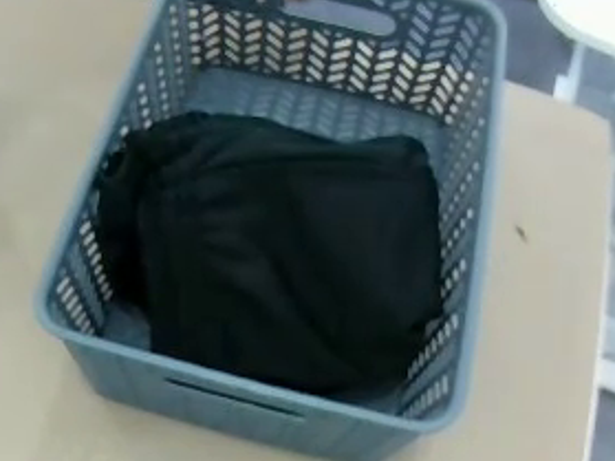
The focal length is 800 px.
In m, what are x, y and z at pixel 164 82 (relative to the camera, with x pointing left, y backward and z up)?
(0.095, -0.537, 0.102)

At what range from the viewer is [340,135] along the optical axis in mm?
606

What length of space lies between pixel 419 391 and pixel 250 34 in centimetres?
29.2

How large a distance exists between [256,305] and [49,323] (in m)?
0.11

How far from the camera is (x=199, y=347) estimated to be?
44.0 centimetres

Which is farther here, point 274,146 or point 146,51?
point 146,51

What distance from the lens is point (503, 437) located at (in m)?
0.51

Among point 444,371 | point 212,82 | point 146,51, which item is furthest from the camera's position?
point 212,82

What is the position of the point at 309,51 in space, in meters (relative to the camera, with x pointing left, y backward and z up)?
(-0.004, -0.596, 0.134)

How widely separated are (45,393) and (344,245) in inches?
8.53

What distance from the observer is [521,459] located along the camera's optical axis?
1.653ft

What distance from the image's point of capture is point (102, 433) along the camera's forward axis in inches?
18.85

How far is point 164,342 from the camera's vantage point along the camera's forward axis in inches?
17.70

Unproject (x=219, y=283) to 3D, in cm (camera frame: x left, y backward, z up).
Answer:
(4.7, -42.6, -2.8)

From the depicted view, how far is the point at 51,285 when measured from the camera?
0.39m

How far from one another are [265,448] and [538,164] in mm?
312

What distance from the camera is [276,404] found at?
0.39 m

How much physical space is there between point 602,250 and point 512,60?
4.544 feet

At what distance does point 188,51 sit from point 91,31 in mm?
112

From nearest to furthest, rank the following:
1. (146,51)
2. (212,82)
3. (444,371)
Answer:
(444,371)
(146,51)
(212,82)

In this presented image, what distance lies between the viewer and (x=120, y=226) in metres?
0.45
